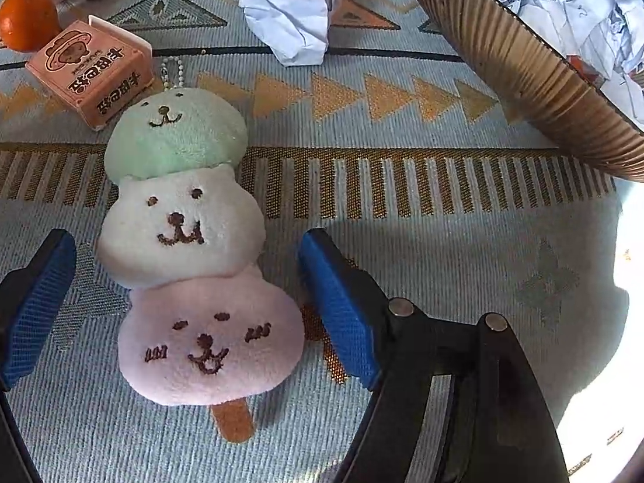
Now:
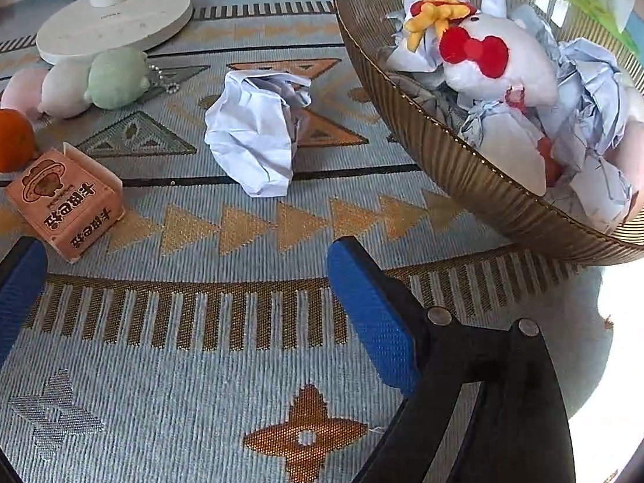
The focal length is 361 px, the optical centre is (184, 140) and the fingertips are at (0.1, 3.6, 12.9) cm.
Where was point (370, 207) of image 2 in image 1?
[404, 86]
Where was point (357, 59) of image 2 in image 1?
out of view
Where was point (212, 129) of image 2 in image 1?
out of view
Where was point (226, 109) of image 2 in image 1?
out of view
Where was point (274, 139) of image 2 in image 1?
[310, 4]
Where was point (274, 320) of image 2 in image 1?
[312, 188]
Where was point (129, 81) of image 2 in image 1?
out of view
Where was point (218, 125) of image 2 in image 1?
out of view
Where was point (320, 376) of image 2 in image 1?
[361, 251]
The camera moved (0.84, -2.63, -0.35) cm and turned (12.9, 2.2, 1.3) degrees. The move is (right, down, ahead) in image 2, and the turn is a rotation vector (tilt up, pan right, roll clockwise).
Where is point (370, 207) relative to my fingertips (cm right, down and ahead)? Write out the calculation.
In image 1: (404, 86)
Lens distortion: too large to triangulate
Depth ≈ 15.8 cm
Right of the camera ≈ 9.1 cm
Down from the camera ≈ 3.3 cm
From the fingertips = (right, down, depth) - fingertips = (9.1, 3.3, 15.8) - (0.1, 3.6, 12.9) = (9.0, -0.3, 2.9) cm
Between the fingers? no
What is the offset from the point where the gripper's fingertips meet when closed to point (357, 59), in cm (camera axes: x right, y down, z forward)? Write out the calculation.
In image 1: out of view, so can't triangulate
Depth ≈ 14.1 cm
Right of the camera ≈ 7.5 cm
Down from the camera ≈ -3.5 cm
From the fingertips = (right, down, depth) - fingertips = (7.5, -3.5, 14.1) - (0.1, 3.6, 12.9) = (7.4, -7.1, 1.2) cm
Between the fingers? no
